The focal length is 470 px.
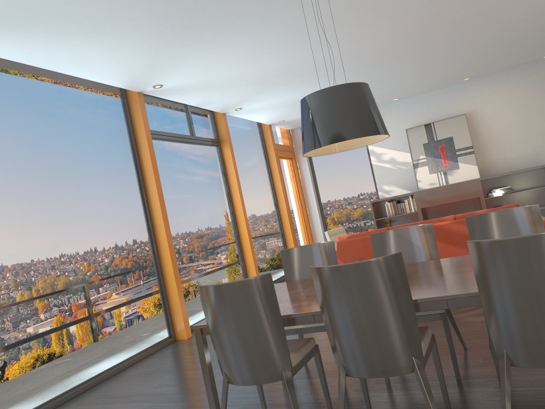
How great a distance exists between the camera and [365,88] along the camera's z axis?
2896 millimetres

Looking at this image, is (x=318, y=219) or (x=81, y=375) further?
(x=318, y=219)

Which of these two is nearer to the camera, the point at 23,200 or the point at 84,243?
the point at 23,200

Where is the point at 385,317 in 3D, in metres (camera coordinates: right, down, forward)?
(0.53, 0.55, 2.23)

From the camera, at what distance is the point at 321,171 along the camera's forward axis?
35.9ft

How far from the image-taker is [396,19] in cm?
534

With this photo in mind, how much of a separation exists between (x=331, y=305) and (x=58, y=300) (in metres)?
3.19

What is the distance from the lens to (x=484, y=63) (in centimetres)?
835

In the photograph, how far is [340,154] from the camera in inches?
423

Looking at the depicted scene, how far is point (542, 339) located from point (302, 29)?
3960 mm

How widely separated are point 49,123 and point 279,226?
5609 millimetres

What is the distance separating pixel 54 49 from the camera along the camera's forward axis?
4282mm

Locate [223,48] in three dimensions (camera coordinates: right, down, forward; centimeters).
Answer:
(-53, -164, 511)

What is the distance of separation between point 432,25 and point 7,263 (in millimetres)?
5303

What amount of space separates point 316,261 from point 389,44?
3578 millimetres

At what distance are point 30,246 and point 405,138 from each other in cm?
790

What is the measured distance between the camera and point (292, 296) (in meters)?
3.12

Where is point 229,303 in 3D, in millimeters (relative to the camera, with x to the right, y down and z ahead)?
(-229, 547, 2497)

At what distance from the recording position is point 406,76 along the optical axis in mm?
8149

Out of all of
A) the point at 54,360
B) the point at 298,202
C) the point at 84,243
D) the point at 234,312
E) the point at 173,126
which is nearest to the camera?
the point at 234,312

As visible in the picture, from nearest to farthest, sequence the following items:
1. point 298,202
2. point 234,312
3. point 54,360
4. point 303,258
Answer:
point 234,312
point 303,258
point 54,360
point 298,202

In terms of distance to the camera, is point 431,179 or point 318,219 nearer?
point 431,179

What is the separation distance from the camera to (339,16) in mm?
4905
